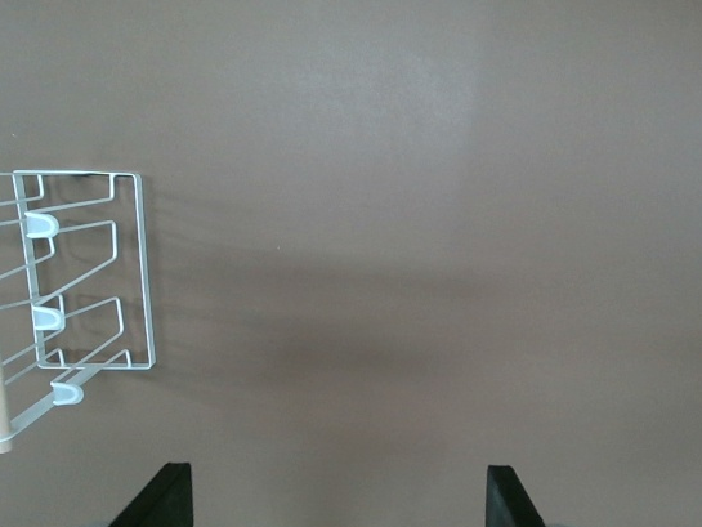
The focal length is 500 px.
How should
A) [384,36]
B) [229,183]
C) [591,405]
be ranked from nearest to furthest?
[384,36] < [229,183] < [591,405]

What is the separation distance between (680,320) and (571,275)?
0.15m

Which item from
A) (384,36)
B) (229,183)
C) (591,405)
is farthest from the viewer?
(591,405)

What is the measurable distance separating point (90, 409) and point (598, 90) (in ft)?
2.27

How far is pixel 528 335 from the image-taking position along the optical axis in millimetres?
584

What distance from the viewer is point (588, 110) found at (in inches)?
20.80

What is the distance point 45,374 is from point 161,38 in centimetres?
40.8

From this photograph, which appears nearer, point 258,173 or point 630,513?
point 258,173

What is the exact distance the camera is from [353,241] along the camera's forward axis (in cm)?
56.5

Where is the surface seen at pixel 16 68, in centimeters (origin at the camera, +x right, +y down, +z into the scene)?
(-34.5, -20.0, 53.6)

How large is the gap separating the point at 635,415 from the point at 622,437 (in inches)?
1.32

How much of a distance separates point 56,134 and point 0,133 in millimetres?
58

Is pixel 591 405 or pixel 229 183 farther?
pixel 591 405

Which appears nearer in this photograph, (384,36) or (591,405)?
(384,36)

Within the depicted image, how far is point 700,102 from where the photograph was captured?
523 millimetres

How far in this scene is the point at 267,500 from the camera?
640 millimetres

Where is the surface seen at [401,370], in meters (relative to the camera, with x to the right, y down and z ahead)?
(0.061, 0.129, 0.597)

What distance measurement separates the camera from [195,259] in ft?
1.88

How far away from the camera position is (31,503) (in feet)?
2.12

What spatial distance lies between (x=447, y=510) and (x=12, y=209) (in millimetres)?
636

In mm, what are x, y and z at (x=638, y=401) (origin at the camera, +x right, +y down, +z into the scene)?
(360, 173, 599)

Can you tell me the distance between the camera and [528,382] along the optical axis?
1.957ft

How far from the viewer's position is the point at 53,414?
0.62 m
